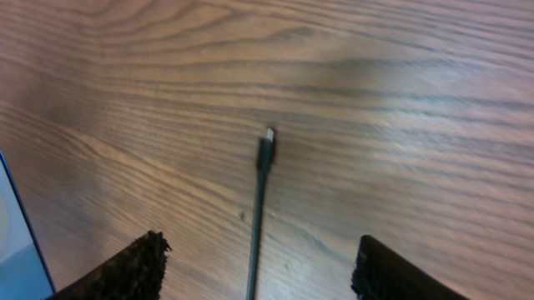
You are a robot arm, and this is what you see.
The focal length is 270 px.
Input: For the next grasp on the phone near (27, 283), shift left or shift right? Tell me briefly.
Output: Confirmed: left.
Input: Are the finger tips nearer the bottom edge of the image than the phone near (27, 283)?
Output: No.
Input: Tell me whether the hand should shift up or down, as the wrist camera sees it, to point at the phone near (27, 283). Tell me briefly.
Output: Looks like down.
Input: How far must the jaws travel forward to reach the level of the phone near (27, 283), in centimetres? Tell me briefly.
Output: 11.3 centimeters or so.
